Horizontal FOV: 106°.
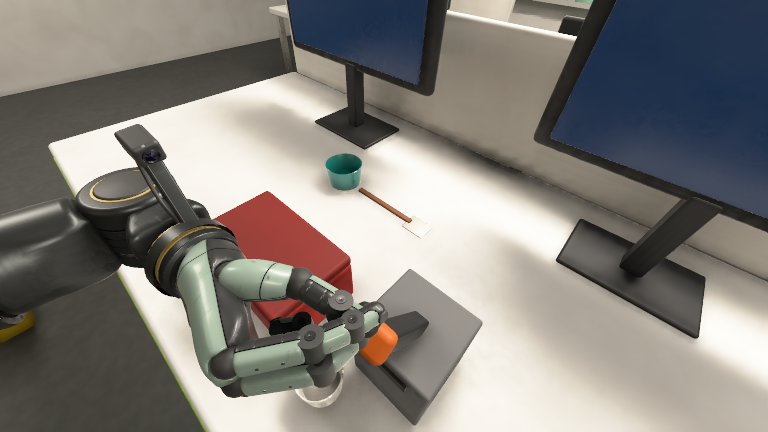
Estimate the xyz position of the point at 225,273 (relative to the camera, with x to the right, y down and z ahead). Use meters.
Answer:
(-0.101, 0.037, 0.185)

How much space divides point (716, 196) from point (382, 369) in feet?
1.918

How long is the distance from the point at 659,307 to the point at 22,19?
15.875 feet

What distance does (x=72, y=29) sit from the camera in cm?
291.8

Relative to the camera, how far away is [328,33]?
871 mm

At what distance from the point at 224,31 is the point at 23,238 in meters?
4.843

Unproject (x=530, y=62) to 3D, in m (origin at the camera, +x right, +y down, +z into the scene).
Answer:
(0.364, -0.381, 0.719)

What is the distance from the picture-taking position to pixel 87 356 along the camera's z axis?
1.195m

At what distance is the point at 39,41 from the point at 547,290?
4665 mm

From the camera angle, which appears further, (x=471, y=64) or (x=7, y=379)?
(x=7, y=379)

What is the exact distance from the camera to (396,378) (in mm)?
351

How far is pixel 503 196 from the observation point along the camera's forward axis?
2.650 feet

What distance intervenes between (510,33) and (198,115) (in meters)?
1.070

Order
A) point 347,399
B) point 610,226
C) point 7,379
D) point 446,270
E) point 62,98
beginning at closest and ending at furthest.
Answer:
point 347,399
point 446,270
point 610,226
point 7,379
point 62,98

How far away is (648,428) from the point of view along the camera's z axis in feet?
1.441

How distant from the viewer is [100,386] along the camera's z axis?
1122mm

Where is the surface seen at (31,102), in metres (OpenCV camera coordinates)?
(-3.325, -1.071, 2.732)

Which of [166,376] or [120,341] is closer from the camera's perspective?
[166,376]

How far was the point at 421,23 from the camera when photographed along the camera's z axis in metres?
0.661

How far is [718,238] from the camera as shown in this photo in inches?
25.56

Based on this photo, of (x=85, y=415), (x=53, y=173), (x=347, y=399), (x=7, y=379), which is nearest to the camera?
(x=347, y=399)

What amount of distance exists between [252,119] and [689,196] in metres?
1.203

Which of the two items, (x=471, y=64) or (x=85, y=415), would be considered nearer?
(x=471, y=64)
